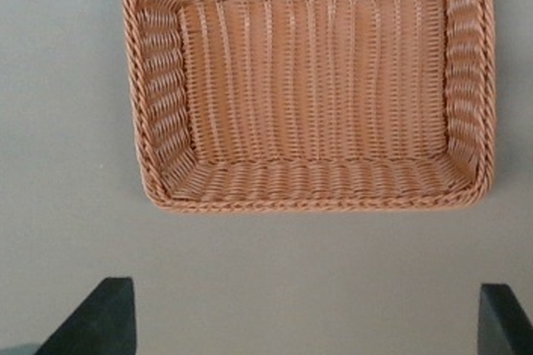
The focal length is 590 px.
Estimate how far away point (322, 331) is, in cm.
66.1
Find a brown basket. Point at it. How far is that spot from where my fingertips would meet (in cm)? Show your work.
Where the fingertips would meet: pixel (307, 315), depth ≈ 16.4 cm
Brown basket: pixel (320, 80), depth ≈ 61.2 cm
Forward = object depth - fingertip depth = 61.2 - 16.4 = 44.8 cm
Right of the fingertips ≈ -1.4 cm
Down from the fingertips ≈ -7.6 cm
Total distance = √(forward² + right² + down²) = √(44.8² + (-1.4)² + (-7.6)²) = 45.5 cm
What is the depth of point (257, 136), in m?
0.625
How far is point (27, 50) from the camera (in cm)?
62.0
